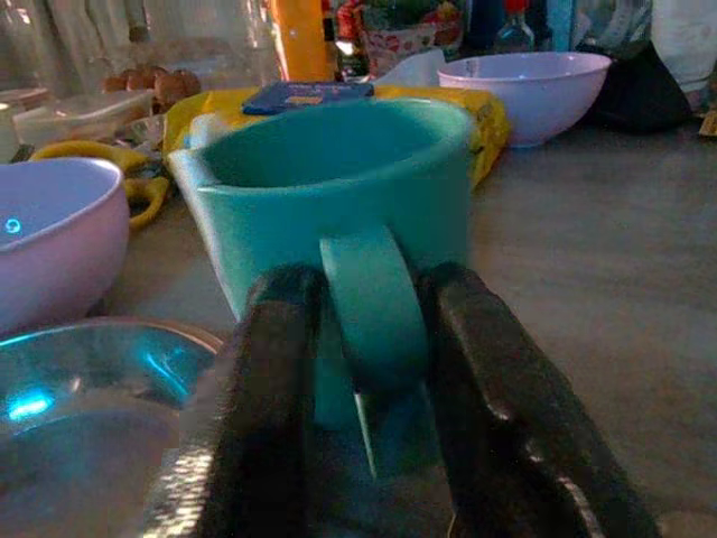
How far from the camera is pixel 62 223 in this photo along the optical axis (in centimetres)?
18.3

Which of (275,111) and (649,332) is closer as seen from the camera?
(649,332)

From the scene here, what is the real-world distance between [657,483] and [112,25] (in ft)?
3.003

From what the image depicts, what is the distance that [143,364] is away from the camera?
16.7 cm

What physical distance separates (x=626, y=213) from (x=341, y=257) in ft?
0.761

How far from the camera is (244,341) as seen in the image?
67 mm

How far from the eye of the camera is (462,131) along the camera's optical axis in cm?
11.4

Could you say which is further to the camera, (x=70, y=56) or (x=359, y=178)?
(x=70, y=56)

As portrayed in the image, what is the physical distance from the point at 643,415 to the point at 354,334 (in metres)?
0.110

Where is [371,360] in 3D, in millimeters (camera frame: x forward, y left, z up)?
(81, -2, -18)

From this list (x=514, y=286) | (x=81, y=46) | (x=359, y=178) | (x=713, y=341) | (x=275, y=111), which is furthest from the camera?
(x=81, y=46)

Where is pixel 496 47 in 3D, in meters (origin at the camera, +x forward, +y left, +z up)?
(0.448, -0.137, 0.211)

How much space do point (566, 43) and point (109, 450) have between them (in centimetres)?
50.0

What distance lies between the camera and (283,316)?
2.89 inches

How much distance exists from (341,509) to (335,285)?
0.063m

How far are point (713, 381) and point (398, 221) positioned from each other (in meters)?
0.127

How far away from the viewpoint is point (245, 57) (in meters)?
0.639

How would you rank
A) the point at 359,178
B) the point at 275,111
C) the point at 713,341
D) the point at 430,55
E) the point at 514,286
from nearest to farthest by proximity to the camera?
the point at 359,178 → the point at 713,341 → the point at 514,286 → the point at 275,111 → the point at 430,55

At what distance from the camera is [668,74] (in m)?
0.374

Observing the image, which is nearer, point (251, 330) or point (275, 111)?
point (251, 330)

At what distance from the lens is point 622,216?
25.6 cm

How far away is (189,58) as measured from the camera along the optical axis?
27.04 inches

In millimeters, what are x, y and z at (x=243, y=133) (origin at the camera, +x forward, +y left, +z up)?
(153, 39, 43)
